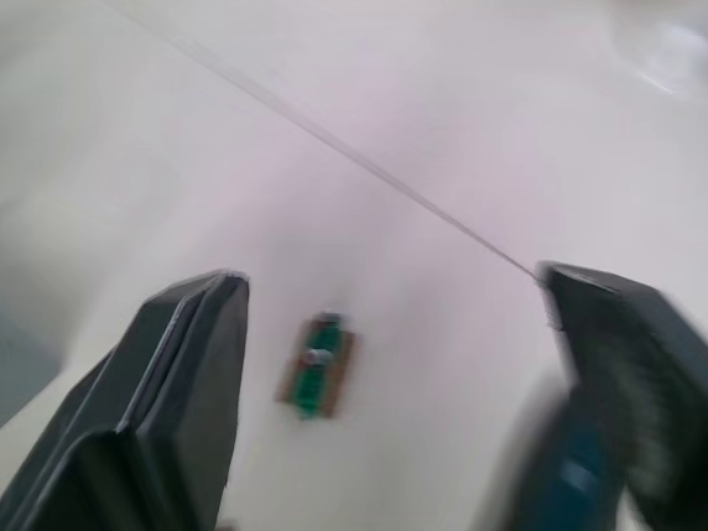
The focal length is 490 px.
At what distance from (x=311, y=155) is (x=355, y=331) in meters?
0.109

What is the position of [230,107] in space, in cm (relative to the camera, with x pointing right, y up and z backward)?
(-7.5, 9.6, -29.3)

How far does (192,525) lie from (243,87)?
0.921ft

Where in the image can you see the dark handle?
(577, 475)

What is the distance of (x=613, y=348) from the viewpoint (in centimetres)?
7.5

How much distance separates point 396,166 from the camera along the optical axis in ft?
0.916

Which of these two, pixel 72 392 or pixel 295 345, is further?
pixel 295 345

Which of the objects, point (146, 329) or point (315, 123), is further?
point (315, 123)

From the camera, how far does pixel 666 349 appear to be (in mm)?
63

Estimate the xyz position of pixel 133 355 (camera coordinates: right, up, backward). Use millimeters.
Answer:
(-29, -12, -64)

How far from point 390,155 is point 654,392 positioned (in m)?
0.232

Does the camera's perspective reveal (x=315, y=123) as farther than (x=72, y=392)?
Yes

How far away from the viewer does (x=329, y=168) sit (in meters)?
0.276

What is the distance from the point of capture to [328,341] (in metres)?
0.218

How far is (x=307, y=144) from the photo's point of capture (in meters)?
0.283

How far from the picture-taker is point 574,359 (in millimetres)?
90

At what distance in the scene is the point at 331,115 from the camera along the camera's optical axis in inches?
11.56

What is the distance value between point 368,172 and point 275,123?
0.215 feet
